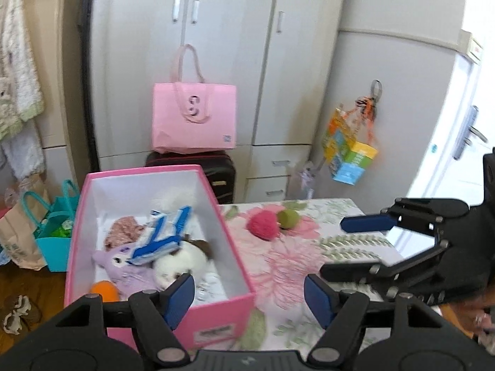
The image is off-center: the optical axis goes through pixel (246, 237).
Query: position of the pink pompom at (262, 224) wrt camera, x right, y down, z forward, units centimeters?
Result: (3.0, 1.4, 48.2)
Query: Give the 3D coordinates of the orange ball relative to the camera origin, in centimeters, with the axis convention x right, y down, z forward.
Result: (-18.9, 9.6, 31.0)
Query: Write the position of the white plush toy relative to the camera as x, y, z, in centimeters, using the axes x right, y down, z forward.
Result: (-7.3, 5.5, 34.5)
